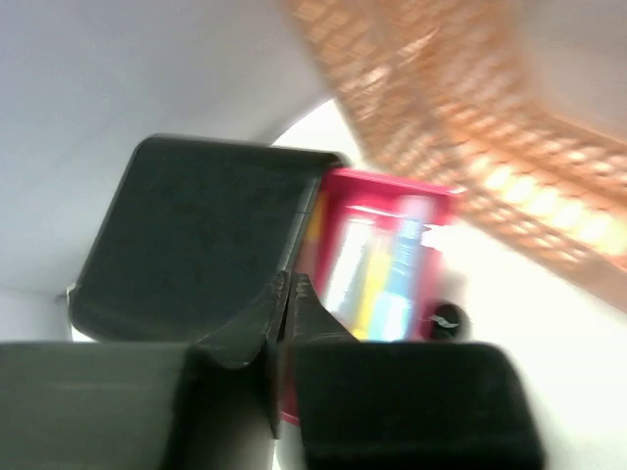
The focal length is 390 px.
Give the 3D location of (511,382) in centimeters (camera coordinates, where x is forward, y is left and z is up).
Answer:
(3.1, -1.7, -1.2)

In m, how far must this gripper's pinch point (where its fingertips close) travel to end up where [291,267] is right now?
0.092

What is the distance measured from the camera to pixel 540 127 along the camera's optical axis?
323 millimetres

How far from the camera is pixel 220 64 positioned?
417 mm

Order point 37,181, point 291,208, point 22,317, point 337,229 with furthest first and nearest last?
point 22,317 > point 37,181 > point 337,229 > point 291,208

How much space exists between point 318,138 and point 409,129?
0.205m

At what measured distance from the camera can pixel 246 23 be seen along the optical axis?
39.1 cm

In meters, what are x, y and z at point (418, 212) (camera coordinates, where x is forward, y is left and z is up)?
(0.247, -0.073, 0.017)

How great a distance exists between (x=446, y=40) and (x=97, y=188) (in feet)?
1.416

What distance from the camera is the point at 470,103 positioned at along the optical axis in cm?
36.6

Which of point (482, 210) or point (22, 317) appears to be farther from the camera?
point (22, 317)

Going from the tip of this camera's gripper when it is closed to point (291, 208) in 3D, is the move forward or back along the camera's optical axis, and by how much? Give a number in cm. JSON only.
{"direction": "forward", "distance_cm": 10.4}

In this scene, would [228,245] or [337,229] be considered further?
[337,229]

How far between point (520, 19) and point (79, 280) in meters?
0.425

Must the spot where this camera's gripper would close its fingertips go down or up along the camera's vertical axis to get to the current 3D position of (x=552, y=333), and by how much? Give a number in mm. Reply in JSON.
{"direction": "down", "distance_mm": 65}

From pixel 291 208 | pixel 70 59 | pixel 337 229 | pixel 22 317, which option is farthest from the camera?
pixel 22 317

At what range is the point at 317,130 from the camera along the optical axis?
49.8 cm

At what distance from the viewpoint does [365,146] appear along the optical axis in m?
0.410

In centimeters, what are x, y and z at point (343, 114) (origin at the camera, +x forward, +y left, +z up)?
(36.5, -3.5, 11.8)

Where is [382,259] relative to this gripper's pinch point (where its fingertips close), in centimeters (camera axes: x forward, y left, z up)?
(10.5, -5.6, 0.3)

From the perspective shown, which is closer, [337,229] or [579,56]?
[337,229]

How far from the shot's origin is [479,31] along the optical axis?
0.301 metres

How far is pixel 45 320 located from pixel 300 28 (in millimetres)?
593

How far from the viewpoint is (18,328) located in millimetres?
557

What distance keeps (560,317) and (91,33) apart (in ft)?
1.592

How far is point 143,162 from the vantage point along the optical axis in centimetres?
32.7

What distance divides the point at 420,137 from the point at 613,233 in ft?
0.637
